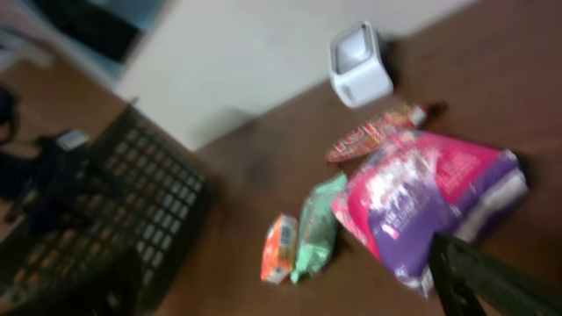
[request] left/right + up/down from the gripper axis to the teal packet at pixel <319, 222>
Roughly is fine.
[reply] It's 5 centimetres to the right and 13 centimetres down in the gripper's frame.
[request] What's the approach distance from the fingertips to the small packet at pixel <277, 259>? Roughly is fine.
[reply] Roughly 19 centimetres.
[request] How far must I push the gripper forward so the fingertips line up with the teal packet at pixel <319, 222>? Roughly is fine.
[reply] About 19 centimetres along the axis.
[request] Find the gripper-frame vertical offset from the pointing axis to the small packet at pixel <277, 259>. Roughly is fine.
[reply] It's 18 centimetres down in the gripper's frame.
